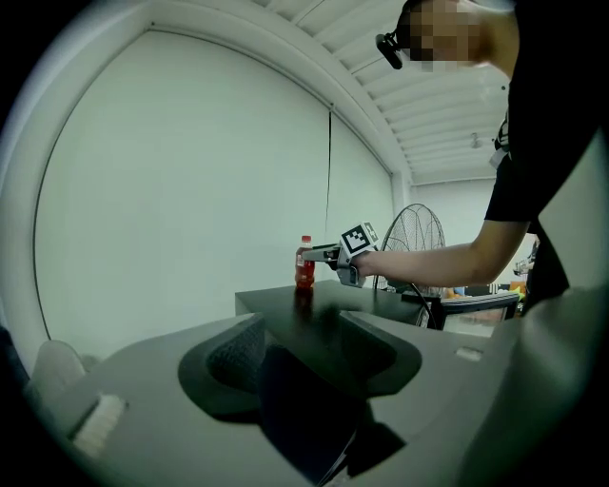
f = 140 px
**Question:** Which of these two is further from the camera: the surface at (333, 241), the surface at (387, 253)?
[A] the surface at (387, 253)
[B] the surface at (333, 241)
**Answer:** [B]

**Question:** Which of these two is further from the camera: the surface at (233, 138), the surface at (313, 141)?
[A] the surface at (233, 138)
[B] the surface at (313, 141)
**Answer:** [B]

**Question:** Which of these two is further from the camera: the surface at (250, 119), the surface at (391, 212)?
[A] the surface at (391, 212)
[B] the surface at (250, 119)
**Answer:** [A]

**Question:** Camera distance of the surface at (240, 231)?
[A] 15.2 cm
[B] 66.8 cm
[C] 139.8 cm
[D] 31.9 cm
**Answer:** [B]

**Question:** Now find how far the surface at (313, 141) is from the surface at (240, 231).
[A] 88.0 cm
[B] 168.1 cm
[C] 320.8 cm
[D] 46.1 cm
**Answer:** [A]

